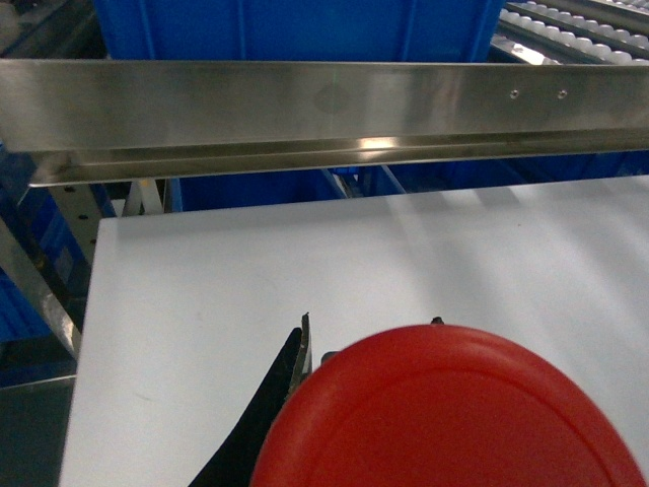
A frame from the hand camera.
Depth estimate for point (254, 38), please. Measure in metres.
0.313 m or so.
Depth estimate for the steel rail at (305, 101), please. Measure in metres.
0.341 m or so.
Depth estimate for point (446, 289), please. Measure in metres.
0.425 m or so.
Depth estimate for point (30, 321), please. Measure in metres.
0.805 m or so.
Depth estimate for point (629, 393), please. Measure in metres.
0.373 m or so.
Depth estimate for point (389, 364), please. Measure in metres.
0.078 m or so.
